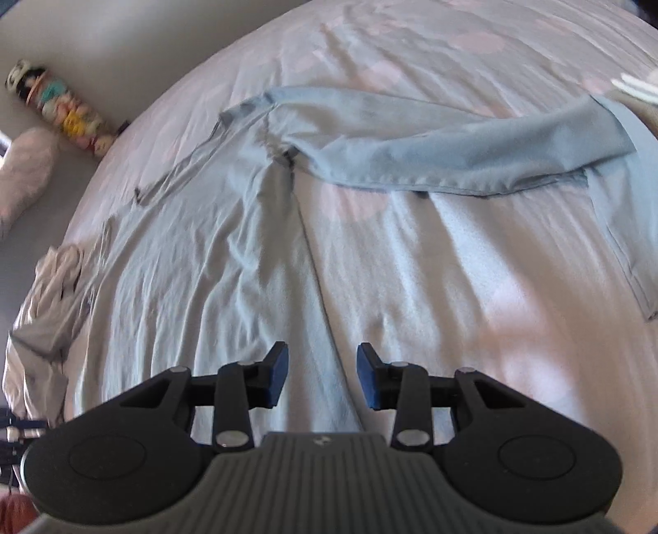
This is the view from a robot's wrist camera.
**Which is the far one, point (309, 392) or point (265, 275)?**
point (265, 275)

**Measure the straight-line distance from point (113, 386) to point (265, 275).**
approximately 25.7cm

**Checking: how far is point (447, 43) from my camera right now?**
approximately 29.3cm

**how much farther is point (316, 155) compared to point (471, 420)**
approximately 20.5cm

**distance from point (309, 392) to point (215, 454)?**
approximately 14.3cm

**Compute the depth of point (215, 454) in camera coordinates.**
approximately 5.3cm

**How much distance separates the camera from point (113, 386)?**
approximately 29.8cm

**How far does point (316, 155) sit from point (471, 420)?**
approximately 25.4cm

